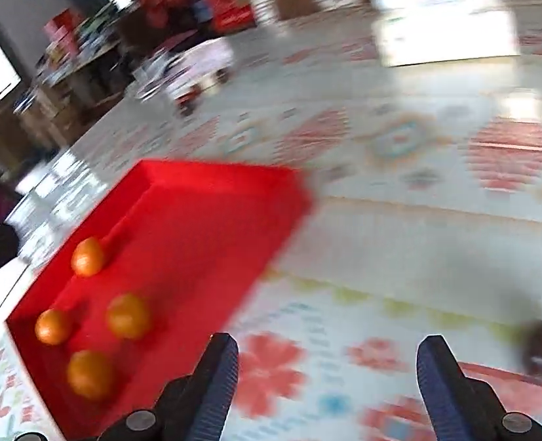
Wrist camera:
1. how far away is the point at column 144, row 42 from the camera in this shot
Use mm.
Depth: 3336 millimetres.
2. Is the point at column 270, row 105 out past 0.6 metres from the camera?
No
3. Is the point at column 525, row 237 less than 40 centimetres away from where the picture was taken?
Yes
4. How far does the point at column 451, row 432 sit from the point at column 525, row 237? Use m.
approx 0.171 metres
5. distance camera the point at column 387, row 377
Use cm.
I'd estimate 18.0 centimetres.
